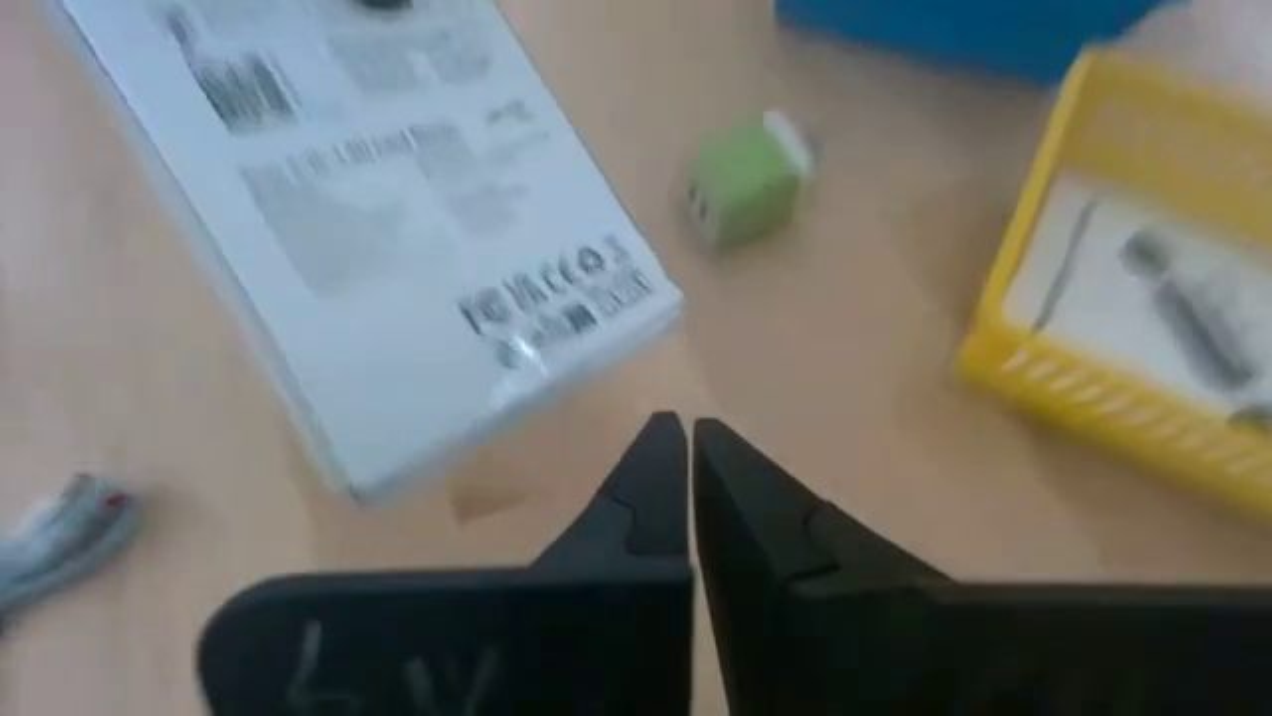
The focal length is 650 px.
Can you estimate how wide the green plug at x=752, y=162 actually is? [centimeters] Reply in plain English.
The green plug at x=752, y=162 has a width of 5 cm.
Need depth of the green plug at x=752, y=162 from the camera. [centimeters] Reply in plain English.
The distance from the camera to the green plug at x=752, y=162 is 23 cm.
